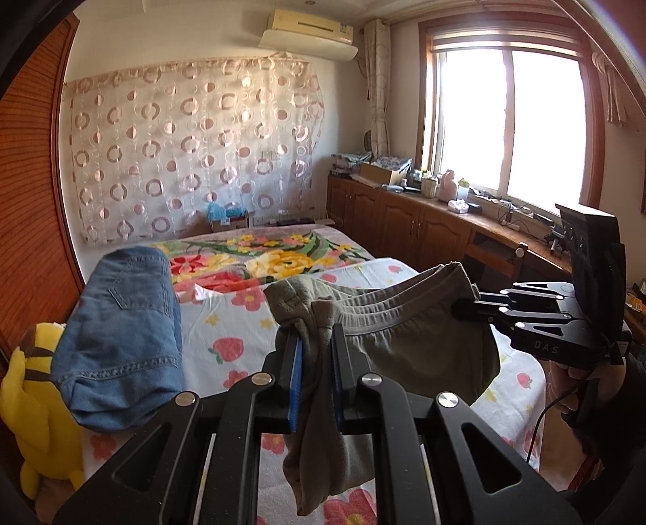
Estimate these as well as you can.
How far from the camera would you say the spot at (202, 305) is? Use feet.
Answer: Around 1.3 feet.
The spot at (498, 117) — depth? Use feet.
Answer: Around 3.8 feet.
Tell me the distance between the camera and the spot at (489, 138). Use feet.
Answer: Around 4.2 feet.
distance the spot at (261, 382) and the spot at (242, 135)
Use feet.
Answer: Around 6.7 feet.
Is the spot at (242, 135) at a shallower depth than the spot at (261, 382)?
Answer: Nope.
